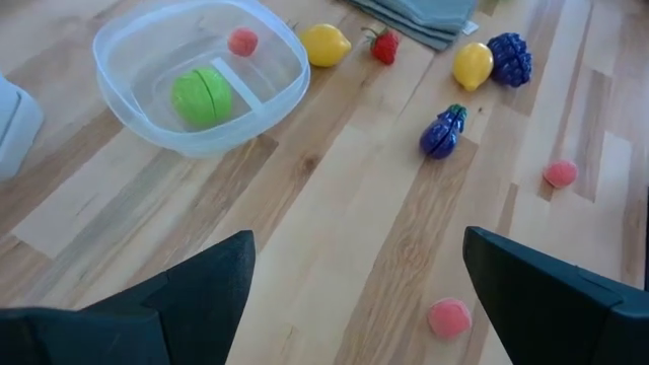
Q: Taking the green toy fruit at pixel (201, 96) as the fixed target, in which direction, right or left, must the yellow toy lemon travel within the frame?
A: left
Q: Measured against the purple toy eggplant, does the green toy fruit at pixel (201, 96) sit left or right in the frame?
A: left
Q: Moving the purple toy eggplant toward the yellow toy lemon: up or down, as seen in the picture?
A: up
